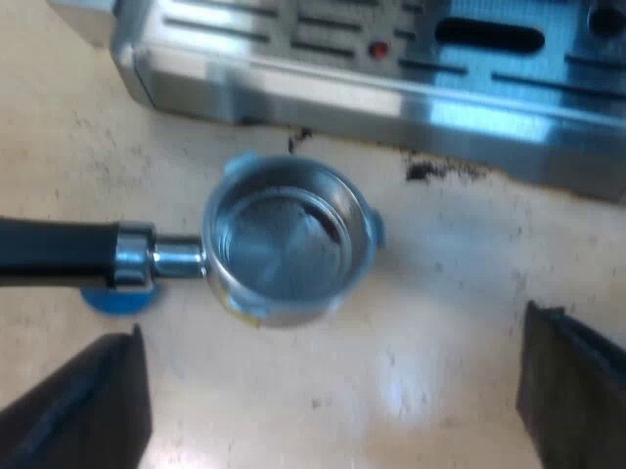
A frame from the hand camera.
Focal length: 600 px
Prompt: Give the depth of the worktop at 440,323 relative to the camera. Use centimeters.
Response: It's about 34.1 cm away.

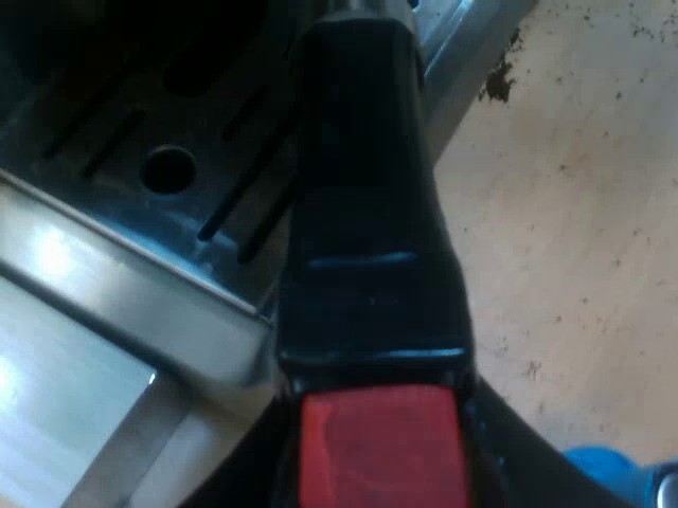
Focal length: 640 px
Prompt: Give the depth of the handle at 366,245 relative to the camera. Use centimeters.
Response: It's about 9.5 cm away.

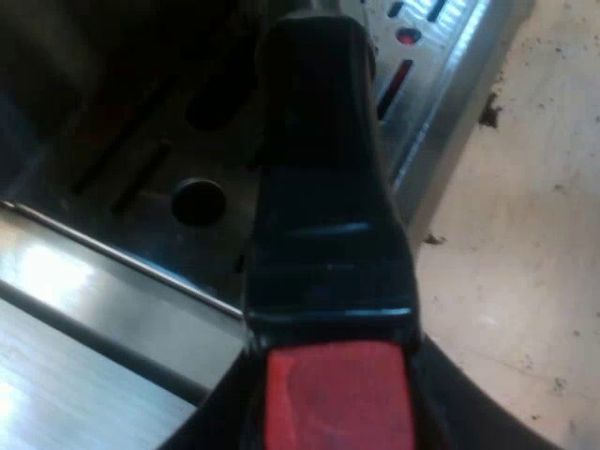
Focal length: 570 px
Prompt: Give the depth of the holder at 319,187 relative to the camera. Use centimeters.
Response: It's about 9.7 cm away.

